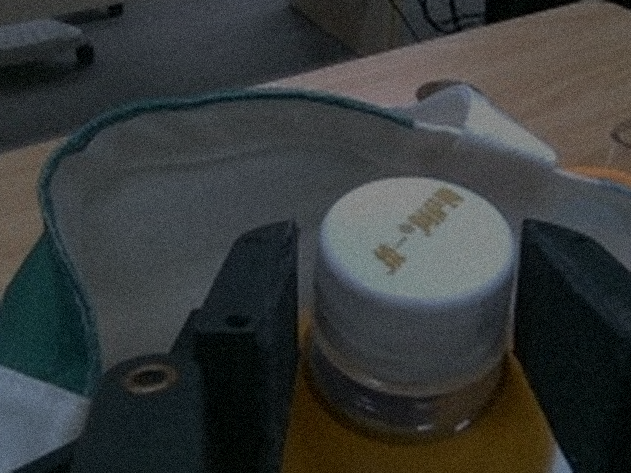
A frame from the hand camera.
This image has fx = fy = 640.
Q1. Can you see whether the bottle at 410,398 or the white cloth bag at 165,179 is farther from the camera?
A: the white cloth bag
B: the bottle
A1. A

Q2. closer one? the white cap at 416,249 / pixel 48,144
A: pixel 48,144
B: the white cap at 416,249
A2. B

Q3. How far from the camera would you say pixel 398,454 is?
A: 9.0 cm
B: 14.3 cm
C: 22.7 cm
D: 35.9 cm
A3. A

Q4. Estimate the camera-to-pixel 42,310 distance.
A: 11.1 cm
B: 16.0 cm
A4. B

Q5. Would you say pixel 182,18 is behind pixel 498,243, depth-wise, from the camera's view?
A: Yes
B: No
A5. A

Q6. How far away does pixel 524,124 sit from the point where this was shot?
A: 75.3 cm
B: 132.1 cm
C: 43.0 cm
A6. C

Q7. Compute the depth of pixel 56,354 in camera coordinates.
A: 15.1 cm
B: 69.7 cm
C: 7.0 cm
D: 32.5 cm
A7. A

